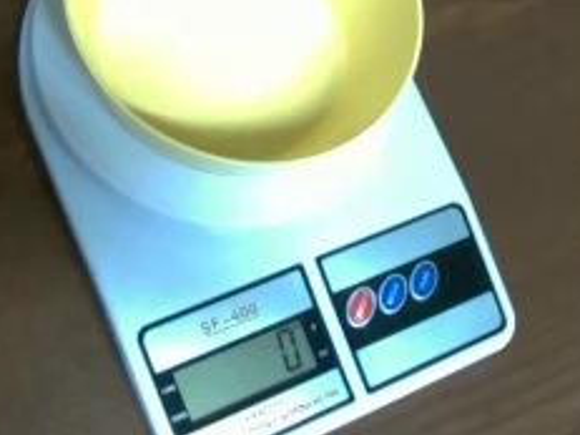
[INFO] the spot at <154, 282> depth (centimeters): 29.0
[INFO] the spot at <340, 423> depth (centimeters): 30.3
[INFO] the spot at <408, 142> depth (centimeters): 33.3
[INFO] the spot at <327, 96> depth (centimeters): 30.4
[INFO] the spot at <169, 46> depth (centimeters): 29.2
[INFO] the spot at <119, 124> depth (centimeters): 26.5
